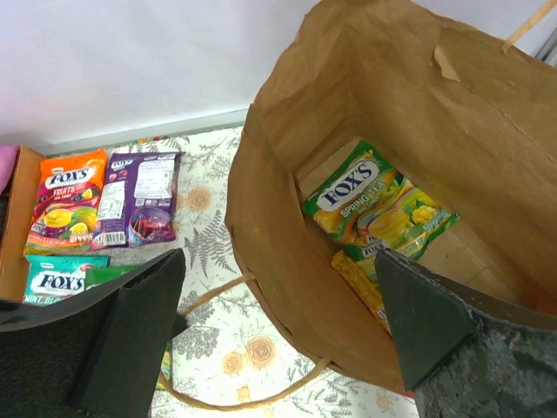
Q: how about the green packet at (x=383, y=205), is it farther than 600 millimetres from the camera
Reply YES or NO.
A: NO
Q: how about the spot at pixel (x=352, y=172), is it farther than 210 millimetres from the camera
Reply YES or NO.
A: YES
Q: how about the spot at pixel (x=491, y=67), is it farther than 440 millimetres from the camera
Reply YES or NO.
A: NO
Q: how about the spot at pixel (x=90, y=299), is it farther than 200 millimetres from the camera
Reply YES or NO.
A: NO
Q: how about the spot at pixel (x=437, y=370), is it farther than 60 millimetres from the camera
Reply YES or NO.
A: YES
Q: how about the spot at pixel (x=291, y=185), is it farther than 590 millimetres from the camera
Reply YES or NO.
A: NO
